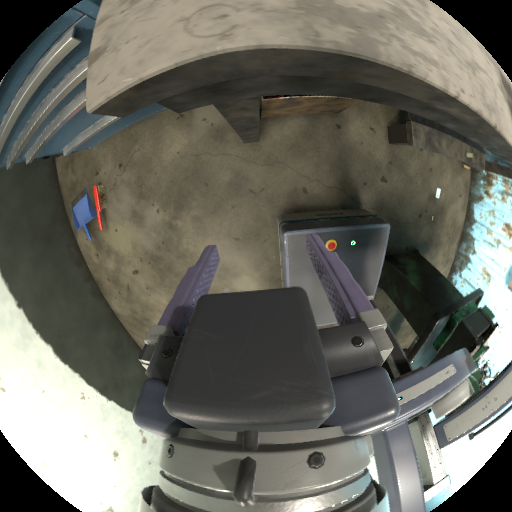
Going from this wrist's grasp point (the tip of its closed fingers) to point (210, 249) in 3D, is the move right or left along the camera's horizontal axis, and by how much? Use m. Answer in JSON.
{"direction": "left", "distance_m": 0.045}

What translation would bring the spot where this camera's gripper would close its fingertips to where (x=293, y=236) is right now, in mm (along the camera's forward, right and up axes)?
(511, 134, 65)

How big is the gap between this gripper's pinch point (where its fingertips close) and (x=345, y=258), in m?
0.664

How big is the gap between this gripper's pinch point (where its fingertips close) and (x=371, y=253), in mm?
732

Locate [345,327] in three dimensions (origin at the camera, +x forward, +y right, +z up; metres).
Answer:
(0.058, 0.032, -0.026)

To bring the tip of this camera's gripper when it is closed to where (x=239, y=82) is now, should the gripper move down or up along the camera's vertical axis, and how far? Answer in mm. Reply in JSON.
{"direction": "up", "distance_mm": 143}

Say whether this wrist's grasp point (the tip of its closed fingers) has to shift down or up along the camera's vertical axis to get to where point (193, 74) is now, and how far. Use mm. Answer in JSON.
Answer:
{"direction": "up", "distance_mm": 105}

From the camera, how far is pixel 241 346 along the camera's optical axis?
35 millimetres

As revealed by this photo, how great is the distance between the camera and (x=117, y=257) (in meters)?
1.042

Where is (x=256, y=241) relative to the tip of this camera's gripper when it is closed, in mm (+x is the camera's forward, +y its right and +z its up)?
(808, -3, 68)

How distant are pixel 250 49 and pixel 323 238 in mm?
680

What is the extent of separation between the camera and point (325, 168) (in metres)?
0.784

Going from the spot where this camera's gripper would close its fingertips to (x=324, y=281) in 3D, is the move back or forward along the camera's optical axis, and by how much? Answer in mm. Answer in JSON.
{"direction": "back", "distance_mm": 55}

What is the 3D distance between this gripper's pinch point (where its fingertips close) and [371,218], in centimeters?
75.0

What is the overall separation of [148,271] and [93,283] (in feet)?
2.178

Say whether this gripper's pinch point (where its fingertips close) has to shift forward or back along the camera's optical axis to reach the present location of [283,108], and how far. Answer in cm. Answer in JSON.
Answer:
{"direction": "forward", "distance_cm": 39.4}

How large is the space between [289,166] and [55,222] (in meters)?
1.601

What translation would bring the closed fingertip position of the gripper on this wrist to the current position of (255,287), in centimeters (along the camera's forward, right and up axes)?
(95.2, -0.8, -19.9)

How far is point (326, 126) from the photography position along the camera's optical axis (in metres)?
0.683

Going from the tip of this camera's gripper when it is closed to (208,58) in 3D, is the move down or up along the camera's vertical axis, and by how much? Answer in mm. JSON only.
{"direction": "up", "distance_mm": 99}
